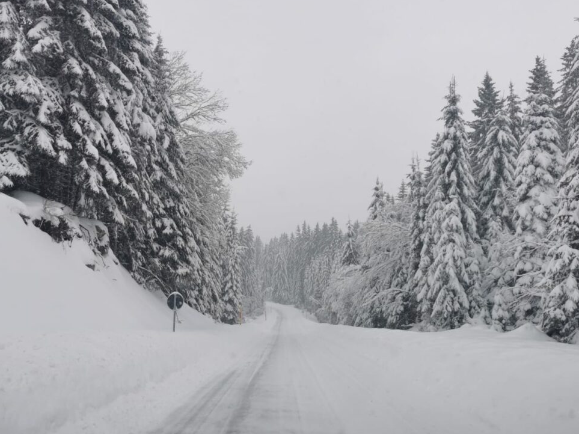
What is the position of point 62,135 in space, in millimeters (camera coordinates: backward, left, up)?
(-11303, 6765, 2421)

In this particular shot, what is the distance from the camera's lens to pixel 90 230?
13463mm

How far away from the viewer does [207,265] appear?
81.0ft

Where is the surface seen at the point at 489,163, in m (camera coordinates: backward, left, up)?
(-21.24, -11.22, 2.98)

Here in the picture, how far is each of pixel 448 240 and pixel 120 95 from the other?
1642 centimetres

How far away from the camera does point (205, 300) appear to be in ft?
82.0

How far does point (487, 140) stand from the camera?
21.7 metres

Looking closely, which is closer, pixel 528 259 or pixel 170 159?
pixel 528 259

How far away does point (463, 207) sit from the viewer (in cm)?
2000

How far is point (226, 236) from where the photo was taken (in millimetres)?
39869

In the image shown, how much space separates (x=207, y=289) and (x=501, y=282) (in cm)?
1727

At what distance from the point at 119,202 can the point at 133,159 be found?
1.92 meters

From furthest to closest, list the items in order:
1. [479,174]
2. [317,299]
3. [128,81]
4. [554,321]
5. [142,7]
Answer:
1. [317,299]
2. [479,174]
3. [142,7]
4. [128,81]
5. [554,321]

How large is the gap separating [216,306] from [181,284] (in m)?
10.4

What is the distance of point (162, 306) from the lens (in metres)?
17.3

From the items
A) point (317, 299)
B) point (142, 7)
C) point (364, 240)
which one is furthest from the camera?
point (317, 299)

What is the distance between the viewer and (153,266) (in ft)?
58.3

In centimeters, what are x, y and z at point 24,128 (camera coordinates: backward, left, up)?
(-1092, 763, 253)

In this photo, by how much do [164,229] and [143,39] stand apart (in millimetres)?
8650

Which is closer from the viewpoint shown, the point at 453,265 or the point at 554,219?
the point at 554,219

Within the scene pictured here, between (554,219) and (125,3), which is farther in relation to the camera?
(125,3)

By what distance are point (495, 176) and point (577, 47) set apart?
8624mm

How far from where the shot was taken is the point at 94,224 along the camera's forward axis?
1378cm
